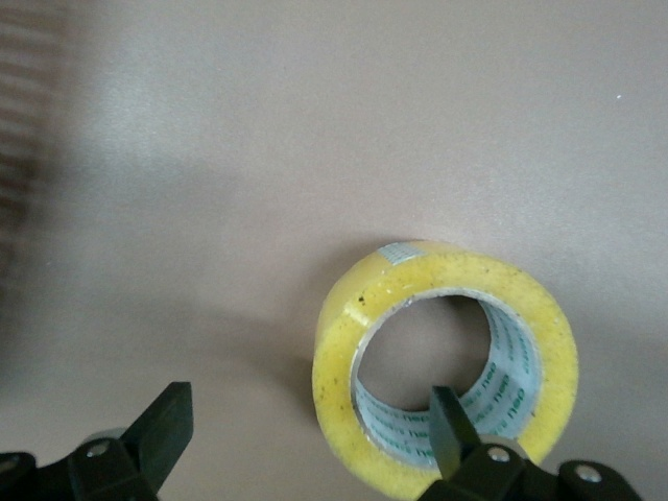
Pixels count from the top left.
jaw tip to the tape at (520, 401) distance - 0.092 meters
